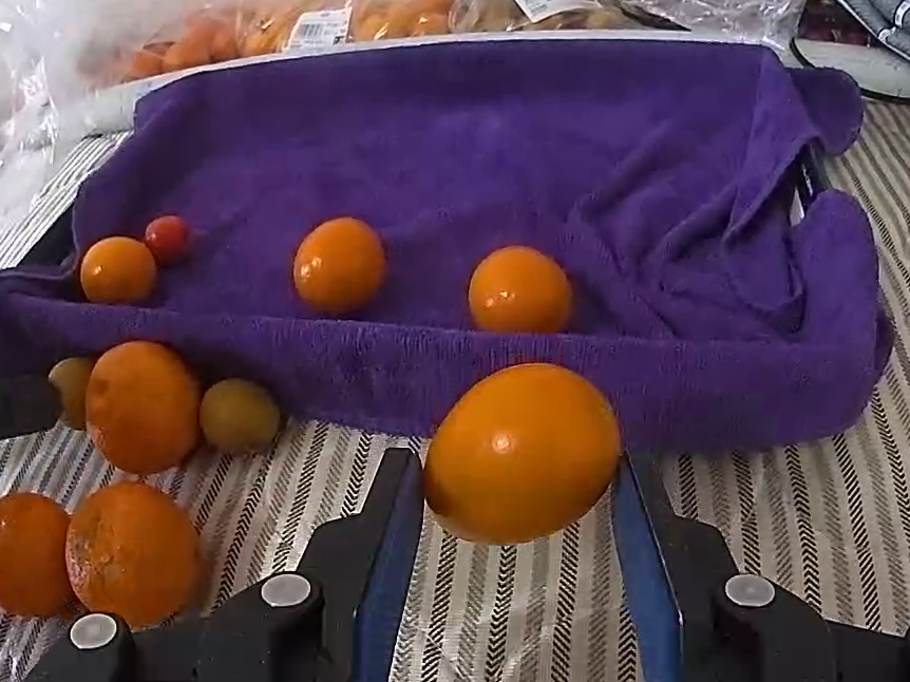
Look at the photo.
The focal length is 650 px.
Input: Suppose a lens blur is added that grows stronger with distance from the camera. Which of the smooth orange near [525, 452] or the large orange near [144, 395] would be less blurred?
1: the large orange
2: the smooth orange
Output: 2: the smooth orange
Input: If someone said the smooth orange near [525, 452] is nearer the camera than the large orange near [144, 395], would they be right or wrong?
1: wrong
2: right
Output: 2: right
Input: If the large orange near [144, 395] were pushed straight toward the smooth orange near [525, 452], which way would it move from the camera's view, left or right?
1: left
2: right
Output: 2: right
